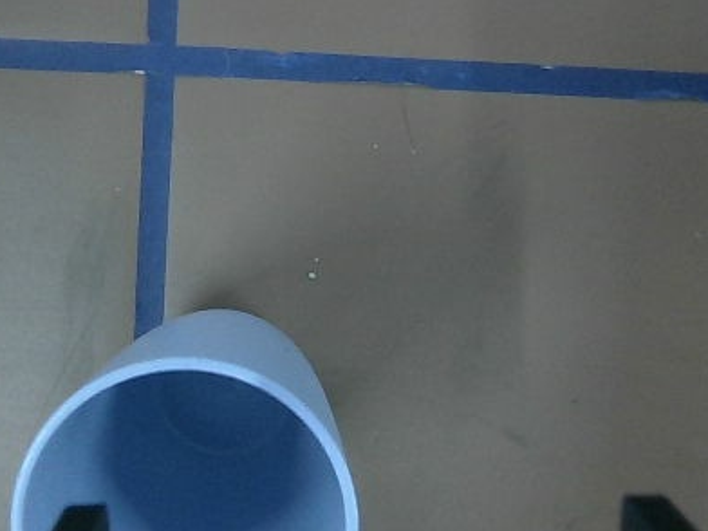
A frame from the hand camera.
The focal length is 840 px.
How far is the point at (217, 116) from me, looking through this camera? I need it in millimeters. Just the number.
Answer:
278
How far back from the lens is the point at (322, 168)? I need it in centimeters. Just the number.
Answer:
28.3
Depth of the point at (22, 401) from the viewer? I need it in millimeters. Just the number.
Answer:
291
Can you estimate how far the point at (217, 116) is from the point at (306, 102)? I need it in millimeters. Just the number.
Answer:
30
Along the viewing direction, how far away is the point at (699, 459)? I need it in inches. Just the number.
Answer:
12.1
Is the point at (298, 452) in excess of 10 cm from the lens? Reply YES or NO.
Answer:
YES.
